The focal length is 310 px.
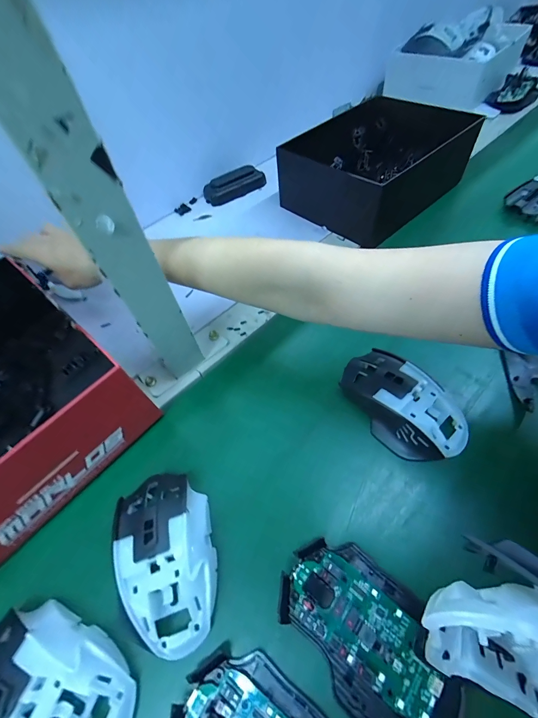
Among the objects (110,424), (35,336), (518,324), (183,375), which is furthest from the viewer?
(35,336)

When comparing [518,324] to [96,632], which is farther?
[96,632]

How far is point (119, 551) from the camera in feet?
0.70

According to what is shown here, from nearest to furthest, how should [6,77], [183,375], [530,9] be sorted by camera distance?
[6,77] → [183,375] → [530,9]

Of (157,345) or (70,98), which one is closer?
(70,98)

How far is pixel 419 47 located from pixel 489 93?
0.648ft

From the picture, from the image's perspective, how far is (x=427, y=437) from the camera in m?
0.25

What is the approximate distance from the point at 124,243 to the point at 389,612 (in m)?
0.30

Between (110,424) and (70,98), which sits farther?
(110,424)

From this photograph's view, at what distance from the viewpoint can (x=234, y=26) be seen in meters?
0.73

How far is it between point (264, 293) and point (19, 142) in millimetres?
168

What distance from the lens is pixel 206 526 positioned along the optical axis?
0.785ft

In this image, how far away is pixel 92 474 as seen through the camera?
0.27 metres

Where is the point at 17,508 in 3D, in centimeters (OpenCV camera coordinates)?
(-18.8, 11.2, 22.9)

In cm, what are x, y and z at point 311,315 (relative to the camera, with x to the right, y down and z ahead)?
(3.5, -3.6, 25.3)

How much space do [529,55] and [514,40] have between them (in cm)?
18.7

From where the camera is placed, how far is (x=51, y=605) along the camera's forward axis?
8.72 inches

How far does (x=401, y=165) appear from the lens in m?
0.50

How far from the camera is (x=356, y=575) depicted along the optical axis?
0.707 ft

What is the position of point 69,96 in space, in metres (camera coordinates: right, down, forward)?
(-0.093, -0.122, 0.143)

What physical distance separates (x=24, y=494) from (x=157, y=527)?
10.3 cm

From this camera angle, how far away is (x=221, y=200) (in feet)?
1.69

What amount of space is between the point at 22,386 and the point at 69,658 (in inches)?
10.07
